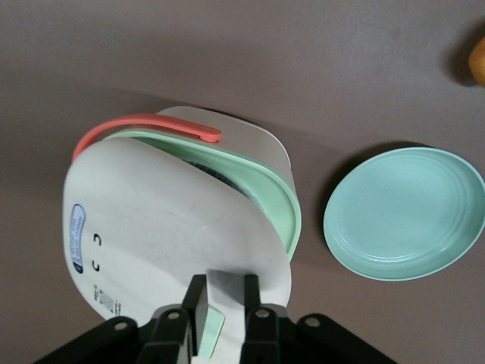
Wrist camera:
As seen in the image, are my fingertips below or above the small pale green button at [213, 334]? Above.
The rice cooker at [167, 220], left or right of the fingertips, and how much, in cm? 3.6 cm left.
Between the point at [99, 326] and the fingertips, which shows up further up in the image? The fingertips.
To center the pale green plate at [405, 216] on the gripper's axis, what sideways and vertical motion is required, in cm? 22.3 cm right and 2.2 cm down.
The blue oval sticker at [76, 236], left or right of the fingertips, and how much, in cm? 11.2 cm left.
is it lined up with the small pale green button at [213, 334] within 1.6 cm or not Nope.
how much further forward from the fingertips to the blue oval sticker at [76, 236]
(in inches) About 2.2 in.
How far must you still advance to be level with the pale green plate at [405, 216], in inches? About 9.3 in.
